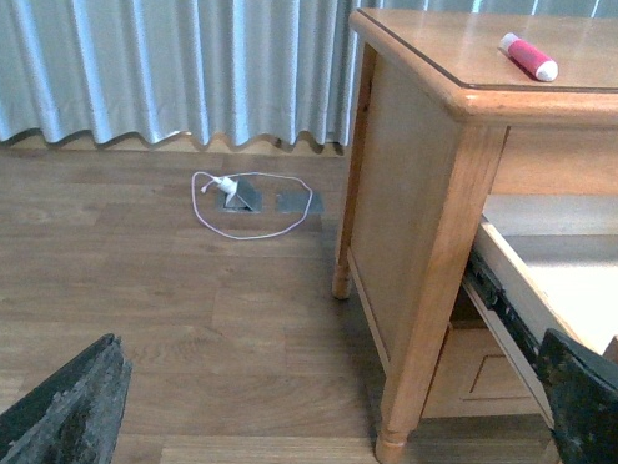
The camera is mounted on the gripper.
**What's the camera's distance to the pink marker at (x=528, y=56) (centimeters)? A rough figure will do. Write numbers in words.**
Forty-three centimetres.

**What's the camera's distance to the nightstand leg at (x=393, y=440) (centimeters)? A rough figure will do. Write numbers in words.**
Sixty-five centimetres.

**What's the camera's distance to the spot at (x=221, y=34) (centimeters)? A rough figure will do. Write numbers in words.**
One hundred forty-seven centimetres.

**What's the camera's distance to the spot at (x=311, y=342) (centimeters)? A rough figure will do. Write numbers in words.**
Ninety centimetres.

